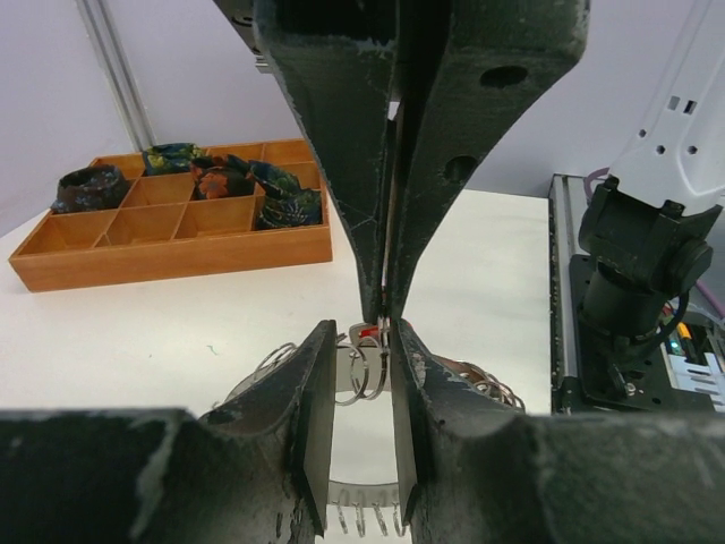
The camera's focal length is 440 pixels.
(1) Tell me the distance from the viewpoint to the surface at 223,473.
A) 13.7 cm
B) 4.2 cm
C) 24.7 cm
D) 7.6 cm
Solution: B)
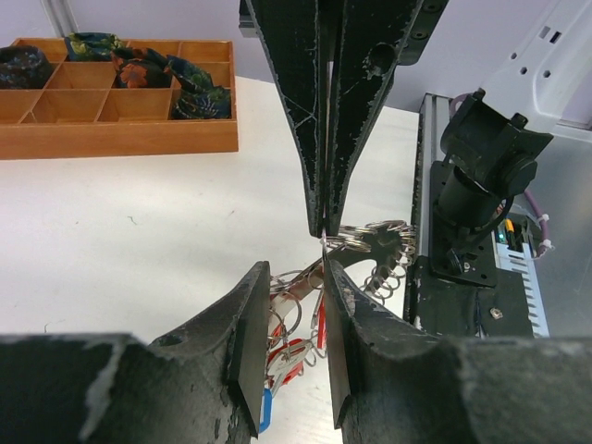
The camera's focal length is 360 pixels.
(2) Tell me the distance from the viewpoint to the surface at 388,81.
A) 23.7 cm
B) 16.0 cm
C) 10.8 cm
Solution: C)
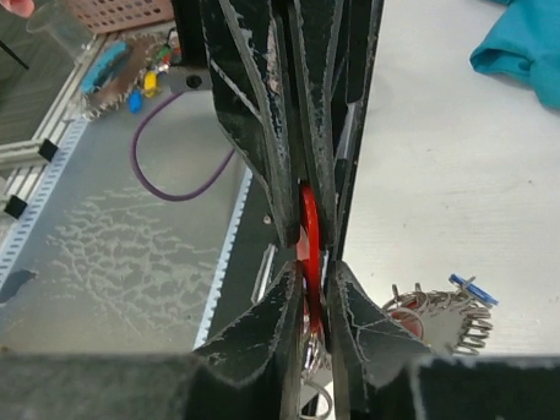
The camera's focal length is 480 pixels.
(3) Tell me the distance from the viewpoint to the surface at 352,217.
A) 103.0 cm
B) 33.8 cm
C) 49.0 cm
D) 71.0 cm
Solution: C)
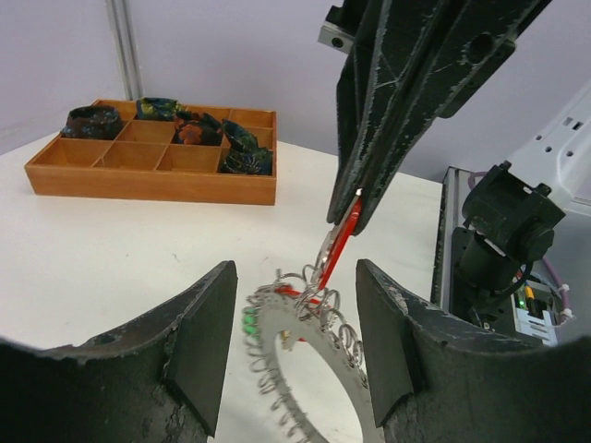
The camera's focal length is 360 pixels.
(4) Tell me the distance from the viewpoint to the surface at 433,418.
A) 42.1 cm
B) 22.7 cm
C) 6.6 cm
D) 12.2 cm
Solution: C)
